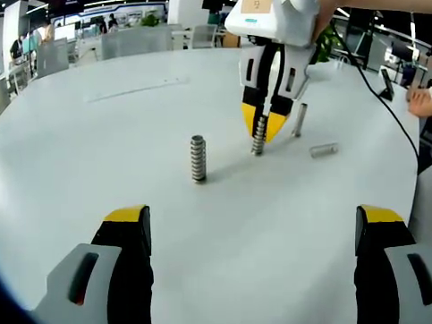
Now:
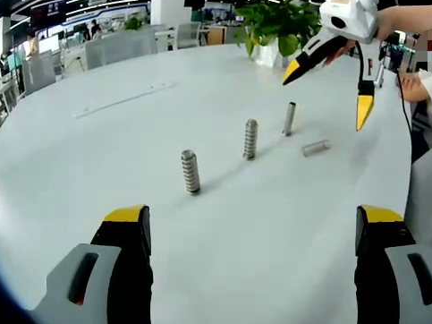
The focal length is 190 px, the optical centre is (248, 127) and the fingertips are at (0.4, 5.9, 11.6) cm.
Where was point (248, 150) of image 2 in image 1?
[256, 146]
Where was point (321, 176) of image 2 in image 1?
[327, 178]
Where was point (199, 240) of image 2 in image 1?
[201, 229]
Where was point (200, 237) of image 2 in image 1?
[202, 226]
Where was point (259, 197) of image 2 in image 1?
[265, 192]
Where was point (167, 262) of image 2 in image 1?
[166, 250]
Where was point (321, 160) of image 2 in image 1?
[328, 162]
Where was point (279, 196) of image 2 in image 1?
[284, 193]
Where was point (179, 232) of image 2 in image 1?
[181, 219]
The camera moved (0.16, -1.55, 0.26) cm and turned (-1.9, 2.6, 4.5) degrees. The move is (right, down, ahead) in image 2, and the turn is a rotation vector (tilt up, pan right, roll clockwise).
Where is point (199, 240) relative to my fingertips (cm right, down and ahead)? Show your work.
Same point in image 1: (201, 229)
Lens distortion: too large to triangulate
Depth ≈ 15.6 cm
Right of the camera ≈ -4.7 cm
Down from the camera ≈ 11.0 cm
From the fingertips = (right, down, depth) − fingertips = (-4.7, 11.0, 15.6) − (0.4, 5.9, 11.6) = (-5.1, 5.1, 4.0) cm
If I closed now, would that point be between the fingertips? no
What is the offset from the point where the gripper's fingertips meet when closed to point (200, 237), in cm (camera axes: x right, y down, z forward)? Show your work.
Same point in image 1: (202, 226)
Lens distortion: too large to triangulate
Depth ≈ 15.9 cm
Right of the camera ≈ -4.7 cm
Down from the camera ≈ 10.9 cm
From the fingertips = (right, down, depth) − fingertips = (-4.7, 10.9, 15.9) − (0.4, 5.9, 11.6) = (-5.1, 5.0, 4.3) cm
If I closed now, would that point be between the fingertips? no
